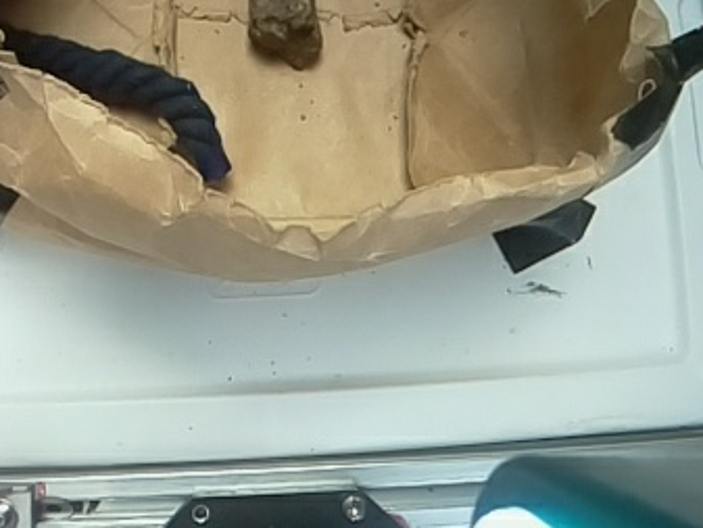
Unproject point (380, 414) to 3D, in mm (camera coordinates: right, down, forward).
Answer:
(13, 63, 297)

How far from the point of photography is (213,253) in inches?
7.09

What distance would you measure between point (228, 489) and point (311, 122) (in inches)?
6.34

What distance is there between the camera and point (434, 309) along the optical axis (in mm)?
307

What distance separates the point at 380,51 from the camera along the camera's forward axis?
315 mm

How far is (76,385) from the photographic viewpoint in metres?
0.275

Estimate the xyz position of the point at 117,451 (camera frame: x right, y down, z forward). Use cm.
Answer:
(-9.5, 7.9, 27.4)

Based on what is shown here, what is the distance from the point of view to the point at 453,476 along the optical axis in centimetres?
29.7

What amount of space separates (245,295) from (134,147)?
0.446 feet

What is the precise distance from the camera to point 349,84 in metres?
0.312

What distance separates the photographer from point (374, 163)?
30.9 cm

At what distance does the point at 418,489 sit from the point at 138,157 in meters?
0.194

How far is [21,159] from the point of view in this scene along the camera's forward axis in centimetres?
17.2

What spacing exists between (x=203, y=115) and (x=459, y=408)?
0.161 m

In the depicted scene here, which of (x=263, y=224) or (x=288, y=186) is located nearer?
(x=263, y=224)

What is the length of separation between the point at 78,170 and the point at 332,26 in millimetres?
179

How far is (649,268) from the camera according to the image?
12.82 inches

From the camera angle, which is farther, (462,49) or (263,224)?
(462,49)

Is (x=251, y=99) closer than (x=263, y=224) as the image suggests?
No

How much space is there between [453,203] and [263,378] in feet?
0.473

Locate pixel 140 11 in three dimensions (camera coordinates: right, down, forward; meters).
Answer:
(-0.090, -0.112, 0.293)
